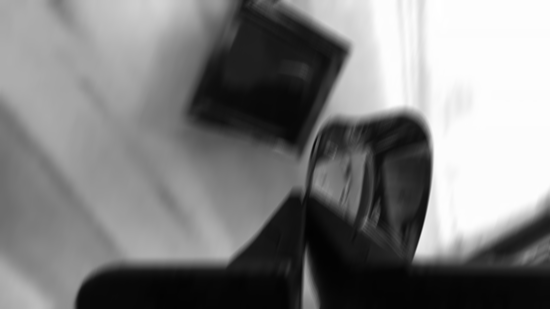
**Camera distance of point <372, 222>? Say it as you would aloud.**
One hundred twenty-six millimetres

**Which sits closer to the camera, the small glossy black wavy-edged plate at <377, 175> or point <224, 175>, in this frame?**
The small glossy black wavy-edged plate at <377, 175>

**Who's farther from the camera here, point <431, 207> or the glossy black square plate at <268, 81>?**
Point <431, 207>

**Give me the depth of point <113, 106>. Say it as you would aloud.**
One hundred thirty millimetres

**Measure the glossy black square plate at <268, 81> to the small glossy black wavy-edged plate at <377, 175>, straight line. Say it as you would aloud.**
Seventy millimetres

